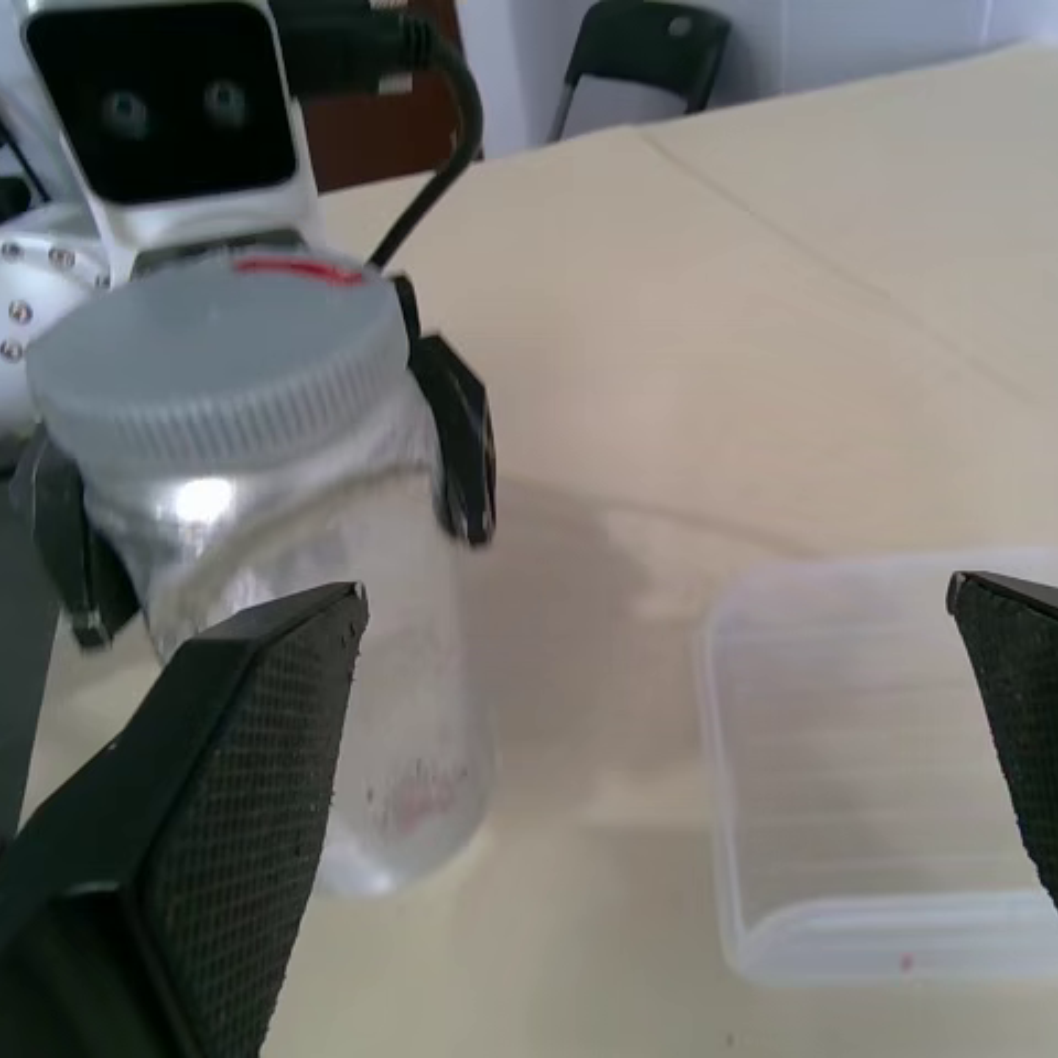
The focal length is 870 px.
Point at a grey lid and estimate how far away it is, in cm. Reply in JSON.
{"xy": [228, 358], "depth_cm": 11.7}
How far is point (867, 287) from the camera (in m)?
0.447
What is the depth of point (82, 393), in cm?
11.3
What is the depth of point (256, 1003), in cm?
7.0
